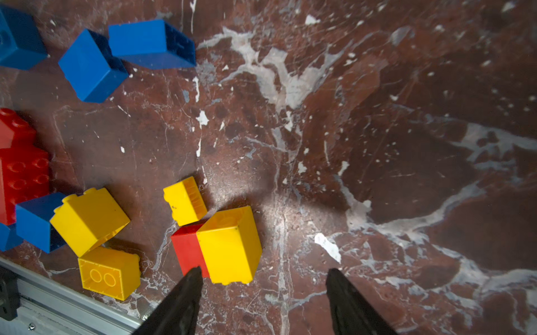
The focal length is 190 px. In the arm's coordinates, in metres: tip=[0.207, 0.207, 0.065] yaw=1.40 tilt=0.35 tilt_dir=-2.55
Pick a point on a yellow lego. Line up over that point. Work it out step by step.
Yellow lego: at (229, 246)
Going straight down, the gripper lands at: (278, 220)
Error right in the image ≈ -0.027 m
Error up in the image ≈ -0.006 m
Image right, in the arm's axes = (cos(yaw), sin(yaw)) = (cos(1.40), sin(1.40)) = (0.170, 0.985)
Image up, in the arm's axes = (-sin(yaw), cos(yaw)) = (-0.985, 0.170)
Move = error right * image right + error up * image up = -0.027 * (0.170, 0.985) + (-0.006) * (-0.985, 0.170) = (0.001, -0.028) m
Goal = tip + move = (0.207, 0.207) + (0.001, -0.028) = (0.208, 0.179) m
Length of the move = sqrt(0.001^2 + (-0.028)^2) = 0.028 m
Lined up before moving (within 0.02 m)? 0.028 >= 0.02, so no
